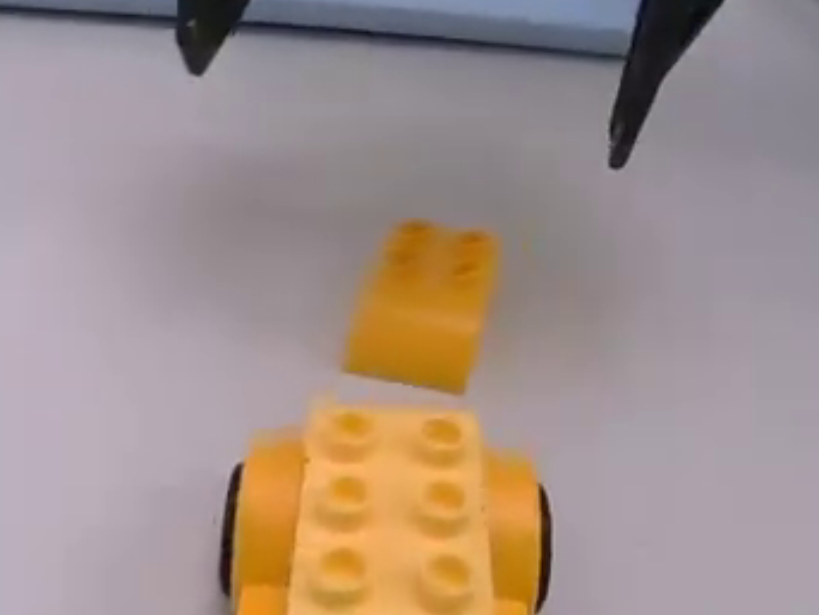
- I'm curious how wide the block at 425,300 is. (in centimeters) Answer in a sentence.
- In reality, the block at 425,300 is 3.3 centimeters wide.
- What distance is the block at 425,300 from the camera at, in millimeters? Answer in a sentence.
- The camera sees the block at 425,300 at a depth of 244 millimeters.
